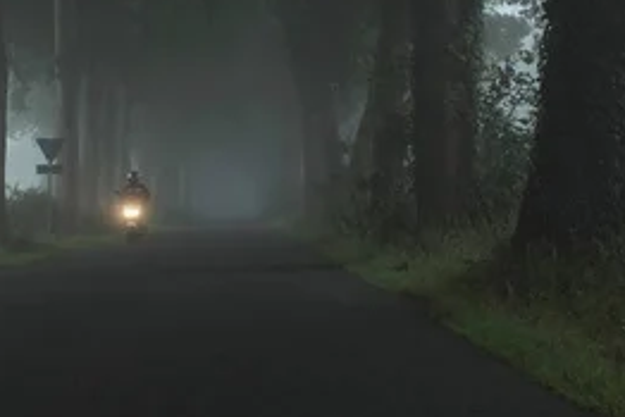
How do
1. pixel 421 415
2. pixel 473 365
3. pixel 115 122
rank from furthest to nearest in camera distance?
pixel 115 122, pixel 473 365, pixel 421 415

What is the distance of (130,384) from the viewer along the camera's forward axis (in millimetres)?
7290

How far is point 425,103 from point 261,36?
29.9m

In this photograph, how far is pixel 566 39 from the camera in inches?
455

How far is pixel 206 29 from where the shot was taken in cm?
4256

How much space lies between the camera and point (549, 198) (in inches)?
452

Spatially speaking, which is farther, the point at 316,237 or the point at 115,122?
the point at 115,122

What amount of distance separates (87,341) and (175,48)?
34128mm

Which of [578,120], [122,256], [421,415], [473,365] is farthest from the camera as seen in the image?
[122,256]

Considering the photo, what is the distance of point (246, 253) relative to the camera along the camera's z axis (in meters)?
26.2

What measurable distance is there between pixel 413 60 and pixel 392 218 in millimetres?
3104

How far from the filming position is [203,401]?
6.68 m

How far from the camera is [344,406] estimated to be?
6.50 m

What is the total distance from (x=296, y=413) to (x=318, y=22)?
91.7 feet

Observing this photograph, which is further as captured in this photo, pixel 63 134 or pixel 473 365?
pixel 63 134

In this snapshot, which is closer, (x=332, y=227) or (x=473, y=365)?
(x=473, y=365)

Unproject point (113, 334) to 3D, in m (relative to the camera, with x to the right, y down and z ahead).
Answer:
(-1.63, 1.03, 10.01)

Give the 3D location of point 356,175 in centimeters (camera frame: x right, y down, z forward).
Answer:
(116, -89, 3201)

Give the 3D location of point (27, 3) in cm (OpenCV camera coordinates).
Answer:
(-960, -690, 4044)

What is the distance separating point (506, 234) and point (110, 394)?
29.9 feet

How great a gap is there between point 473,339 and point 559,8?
12.5 feet

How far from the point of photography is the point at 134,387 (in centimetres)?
719

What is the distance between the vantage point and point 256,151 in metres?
74.9
